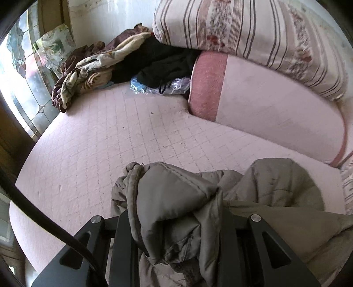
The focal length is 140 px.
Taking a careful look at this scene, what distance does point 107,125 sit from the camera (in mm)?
380

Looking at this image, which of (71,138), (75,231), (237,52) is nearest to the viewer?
(75,231)

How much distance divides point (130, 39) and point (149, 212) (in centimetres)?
59.4

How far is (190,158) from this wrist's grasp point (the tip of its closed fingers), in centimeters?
20.8

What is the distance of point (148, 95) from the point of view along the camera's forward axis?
449 millimetres

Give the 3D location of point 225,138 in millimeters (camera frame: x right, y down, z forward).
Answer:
(146, -27, 381)

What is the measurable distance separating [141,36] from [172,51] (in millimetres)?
152

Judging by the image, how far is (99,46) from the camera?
518 millimetres

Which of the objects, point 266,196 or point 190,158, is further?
point 190,158

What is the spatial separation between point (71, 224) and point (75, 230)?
0.73 inches

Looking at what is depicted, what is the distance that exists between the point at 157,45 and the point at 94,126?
1.272 feet

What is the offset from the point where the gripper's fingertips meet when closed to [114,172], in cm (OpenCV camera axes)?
(-14.5, 2.5, 16.7)

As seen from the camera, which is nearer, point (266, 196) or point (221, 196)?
point (221, 196)

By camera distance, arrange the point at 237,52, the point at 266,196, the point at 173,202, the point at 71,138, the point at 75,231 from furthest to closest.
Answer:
the point at 71,138 → the point at 237,52 → the point at 75,231 → the point at 266,196 → the point at 173,202

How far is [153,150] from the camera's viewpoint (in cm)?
34.2

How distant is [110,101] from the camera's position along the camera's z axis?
0.44 metres

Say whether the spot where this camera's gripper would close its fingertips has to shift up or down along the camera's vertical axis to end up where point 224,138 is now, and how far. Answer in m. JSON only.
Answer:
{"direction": "up", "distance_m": 0.062}

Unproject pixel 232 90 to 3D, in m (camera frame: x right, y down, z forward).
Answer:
(0.167, -0.170, 0.350)

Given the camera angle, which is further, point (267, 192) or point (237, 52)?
point (237, 52)

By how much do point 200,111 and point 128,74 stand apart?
0.34m

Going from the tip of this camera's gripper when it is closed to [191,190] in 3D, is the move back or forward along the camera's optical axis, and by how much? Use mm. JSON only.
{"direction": "back", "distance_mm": 58}

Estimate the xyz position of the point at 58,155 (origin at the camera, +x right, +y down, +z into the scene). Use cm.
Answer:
(-37.6, 2.3, 31.6)

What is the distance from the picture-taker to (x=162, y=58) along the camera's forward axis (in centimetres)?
44.9

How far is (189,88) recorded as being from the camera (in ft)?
1.49

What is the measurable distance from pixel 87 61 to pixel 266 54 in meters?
0.66

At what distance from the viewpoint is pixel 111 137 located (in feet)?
1.17

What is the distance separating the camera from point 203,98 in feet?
1.34
